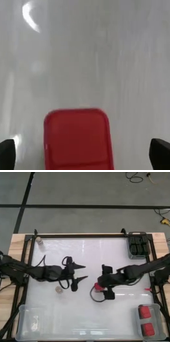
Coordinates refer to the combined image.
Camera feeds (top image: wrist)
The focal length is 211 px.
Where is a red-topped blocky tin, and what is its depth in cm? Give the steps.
Location: (78, 155)
Edges: (44, 158), (112, 153)
Size in the image = sqrt((112 - 44)^2 + (158 - 153)^2) = 68 px
Actual size: about 4.7 cm
Distance from the camera = focal length * actual size / size in the image = 211 * 4.7 / 68 = 14.6 cm
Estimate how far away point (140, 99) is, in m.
0.244
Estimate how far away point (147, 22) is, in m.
0.266
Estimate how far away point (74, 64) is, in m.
0.244
